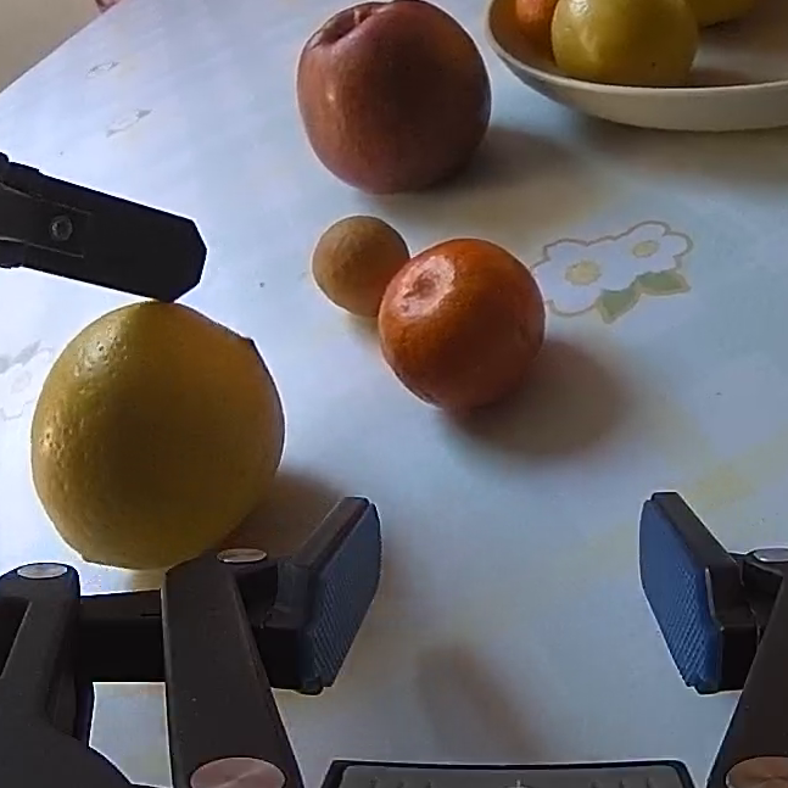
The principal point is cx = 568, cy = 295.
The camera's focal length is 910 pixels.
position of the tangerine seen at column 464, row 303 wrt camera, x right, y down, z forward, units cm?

(-1.0, 0.1, 19.7)

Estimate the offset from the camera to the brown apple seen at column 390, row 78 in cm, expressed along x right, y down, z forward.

(-3.6, -6.6, 26.5)

